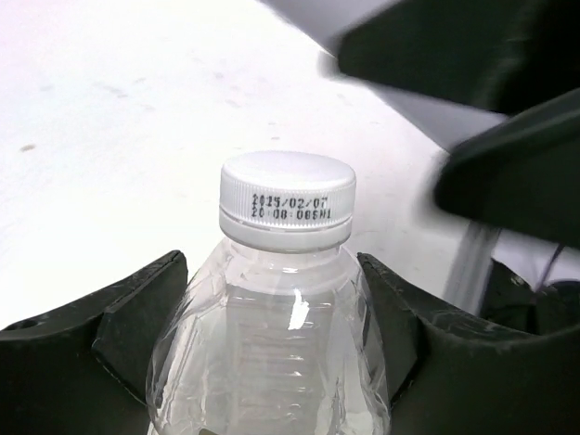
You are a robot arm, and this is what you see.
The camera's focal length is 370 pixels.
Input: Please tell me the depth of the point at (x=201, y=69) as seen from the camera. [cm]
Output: Roughly 46.0 centimeters.
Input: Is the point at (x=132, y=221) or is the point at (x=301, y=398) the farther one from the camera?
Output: The point at (x=132, y=221).
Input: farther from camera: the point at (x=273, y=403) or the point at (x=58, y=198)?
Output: The point at (x=58, y=198).
